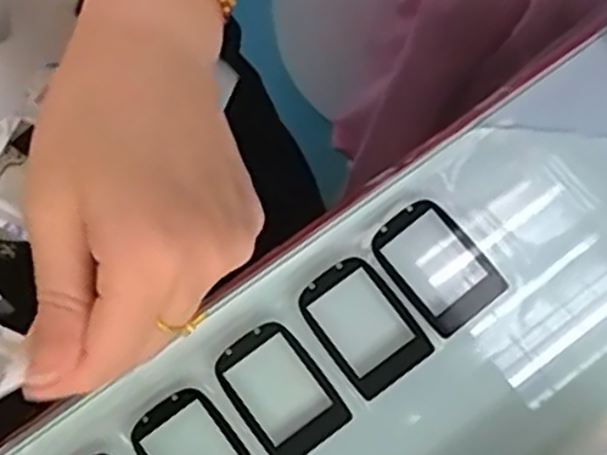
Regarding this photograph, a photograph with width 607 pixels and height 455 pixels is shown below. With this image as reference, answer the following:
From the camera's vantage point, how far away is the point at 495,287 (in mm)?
339

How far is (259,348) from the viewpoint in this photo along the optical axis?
0.32 meters

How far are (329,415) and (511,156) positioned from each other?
0.438 feet

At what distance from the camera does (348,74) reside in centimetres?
76.3

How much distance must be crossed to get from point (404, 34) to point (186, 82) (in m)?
0.46

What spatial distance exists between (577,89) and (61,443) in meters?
0.26

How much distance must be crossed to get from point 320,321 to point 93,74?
135mm

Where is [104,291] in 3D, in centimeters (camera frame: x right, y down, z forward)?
(-6.0, 1.9, 24.1)

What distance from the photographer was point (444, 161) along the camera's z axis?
1.142 feet

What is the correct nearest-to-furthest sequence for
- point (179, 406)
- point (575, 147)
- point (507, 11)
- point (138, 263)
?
point (138, 263) < point (179, 406) < point (575, 147) < point (507, 11)

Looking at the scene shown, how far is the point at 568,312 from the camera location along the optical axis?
1.114 ft

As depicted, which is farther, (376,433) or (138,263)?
(376,433)

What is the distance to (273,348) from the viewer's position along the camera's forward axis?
323 mm

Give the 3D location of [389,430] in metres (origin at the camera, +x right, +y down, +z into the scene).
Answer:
(0.034, 0.080, 0.322)

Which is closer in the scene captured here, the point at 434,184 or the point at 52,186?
the point at 52,186

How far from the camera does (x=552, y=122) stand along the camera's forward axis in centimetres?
35.9

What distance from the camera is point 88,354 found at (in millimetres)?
249

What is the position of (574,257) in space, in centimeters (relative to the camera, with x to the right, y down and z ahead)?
(11.1, 1.2, 34.4)

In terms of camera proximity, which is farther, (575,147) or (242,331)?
(575,147)

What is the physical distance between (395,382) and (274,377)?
0.159 feet

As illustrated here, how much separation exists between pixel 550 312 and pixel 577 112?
88 millimetres

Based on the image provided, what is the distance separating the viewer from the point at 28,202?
0.822ft

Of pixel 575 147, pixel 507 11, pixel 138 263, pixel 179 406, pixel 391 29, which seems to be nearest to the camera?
pixel 138 263
